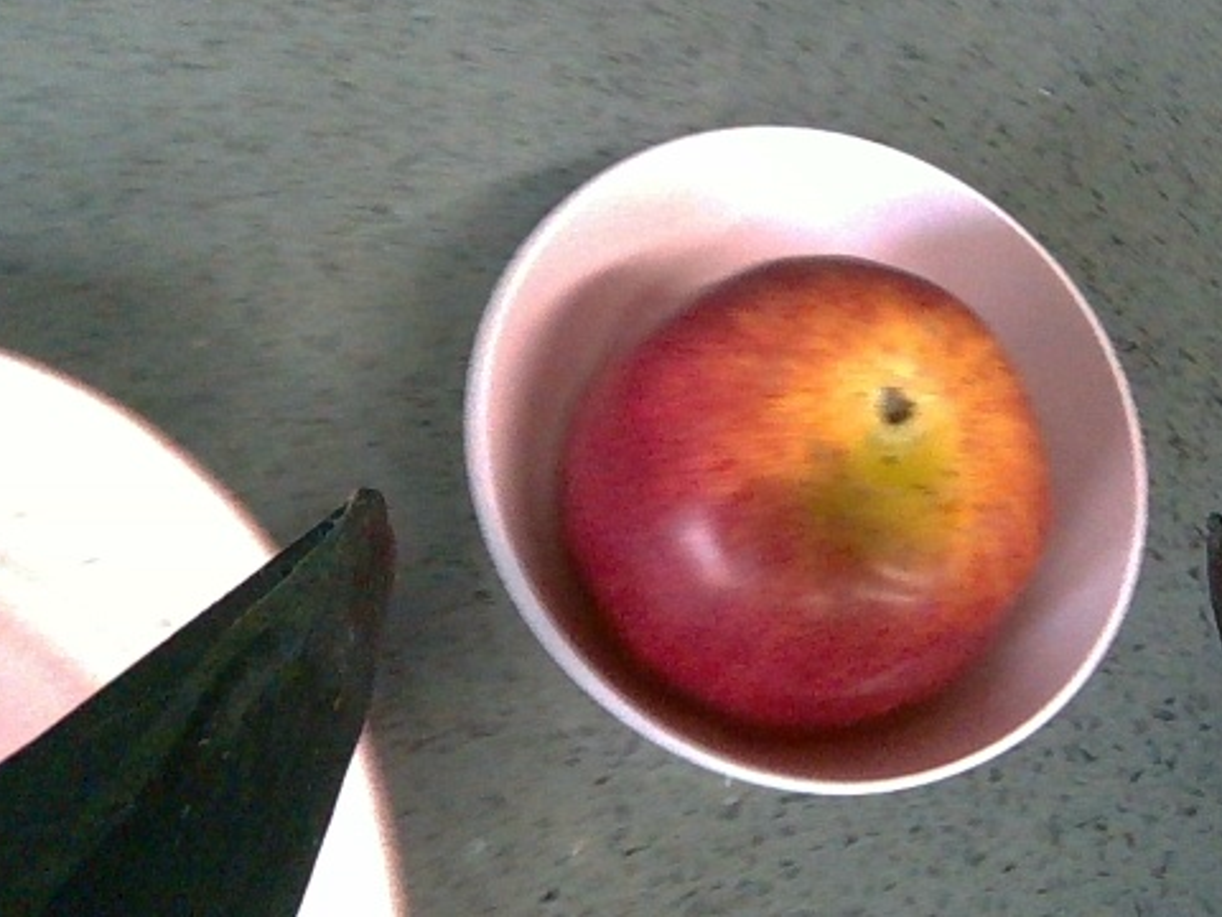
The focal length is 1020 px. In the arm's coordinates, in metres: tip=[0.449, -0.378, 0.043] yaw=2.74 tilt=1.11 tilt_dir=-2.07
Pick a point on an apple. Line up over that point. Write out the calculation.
Apple: pixel (803, 487)
Spot straight below the gripper: (681, 671)
Gap right in the image ~ 0.011 m
Gap up in the image ~ 0.019 m
Image right, in the arm's axes = (cos(yaw), sin(yaw)) = (cos(2.74), sin(2.74)) = (-0.920, 0.391)
Image up, in the arm's axes = (-sin(yaw), cos(yaw)) = (-0.391, -0.920)
Move = gap right * image right + gap up * image up = 0.011 * (-0.920, 0.391) + 0.019 * (-0.391, -0.920) = (-0.018, -0.013) m
Goal = tip + move = (0.449, -0.378) + (-0.018, -0.013) = (0.431, -0.391) m
Distance to move = sqrt((-0.018)**2 + (-0.013)**2) = 0.022 m
Lined up before moving (within 0.02 m)? 0.022 >= 0.02, so no
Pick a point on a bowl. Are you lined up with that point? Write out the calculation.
Bowl: pixel (586, 294)
Spot straight below the gripper: (681, 671)
Gap right in the image ~ -0.018 m
Gap up in the image ~ 0.068 m
Image right, in the arm's axes = (cos(yaw), sin(yaw)) = (cos(2.74), sin(2.74)) = (-0.920, 0.391)
Image up, in the arm's axes = (-sin(yaw), cos(yaw)) = (-0.391, -0.920)
Move = gap right * image right + gap up * image up = -0.018 * (-0.920, 0.391) + 0.068 * (-0.391, -0.920) = (-0.010, -0.070) m
Goal = tip + move = (0.449, -0.378) + (-0.010, -0.070) = (0.439, -0.448) m
Distance to move = sqrt((-0.010)**2 + (-0.070)**2) = 0.071 m
Lined up (within 0.02 m)? 0.071 >= 0.02, so no
